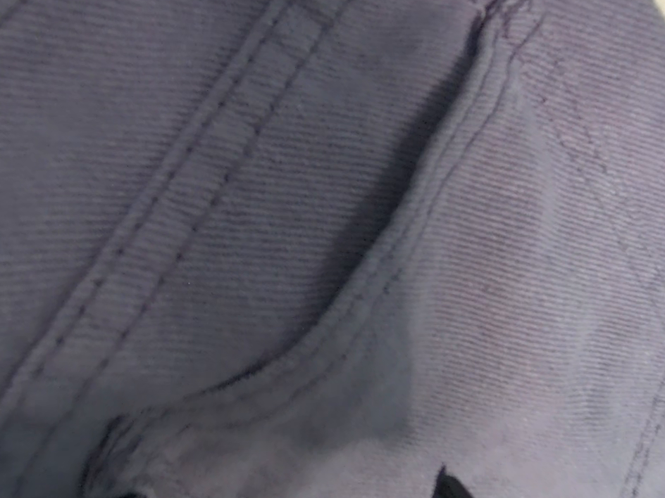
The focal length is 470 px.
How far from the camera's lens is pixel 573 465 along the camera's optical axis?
5.49 inches

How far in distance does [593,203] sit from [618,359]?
4.3cm

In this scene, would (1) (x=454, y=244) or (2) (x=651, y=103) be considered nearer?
(1) (x=454, y=244)

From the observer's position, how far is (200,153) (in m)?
0.08

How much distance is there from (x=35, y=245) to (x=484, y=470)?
0.11 m

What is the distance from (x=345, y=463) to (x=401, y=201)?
0.176 ft

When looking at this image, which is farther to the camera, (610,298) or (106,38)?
(610,298)

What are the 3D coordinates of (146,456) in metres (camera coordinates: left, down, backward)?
(0.035, 0.036, -0.089)

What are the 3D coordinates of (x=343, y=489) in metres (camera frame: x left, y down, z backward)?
(-0.002, 0.048, -0.108)

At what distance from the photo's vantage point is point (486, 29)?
97mm

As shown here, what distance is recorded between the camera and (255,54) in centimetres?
7.9

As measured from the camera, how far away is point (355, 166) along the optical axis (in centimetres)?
9.1

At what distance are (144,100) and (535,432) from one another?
0.12 metres

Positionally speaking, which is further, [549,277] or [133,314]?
[549,277]

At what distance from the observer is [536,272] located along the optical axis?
0.375 feet

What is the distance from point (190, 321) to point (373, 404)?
0.142 feet

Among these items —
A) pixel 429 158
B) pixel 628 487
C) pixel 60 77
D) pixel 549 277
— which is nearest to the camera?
pixel 60 77

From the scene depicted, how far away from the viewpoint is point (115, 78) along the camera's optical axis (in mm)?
72

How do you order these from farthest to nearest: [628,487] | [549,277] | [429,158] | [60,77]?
[628,487], [549,277], [429,158], [60,77]

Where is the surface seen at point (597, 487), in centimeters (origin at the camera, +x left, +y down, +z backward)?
(-7.4, 6.2, -14.7)

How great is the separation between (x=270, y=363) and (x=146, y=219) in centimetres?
3.5

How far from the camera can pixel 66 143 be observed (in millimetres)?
71

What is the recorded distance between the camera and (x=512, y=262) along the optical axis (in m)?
0.11
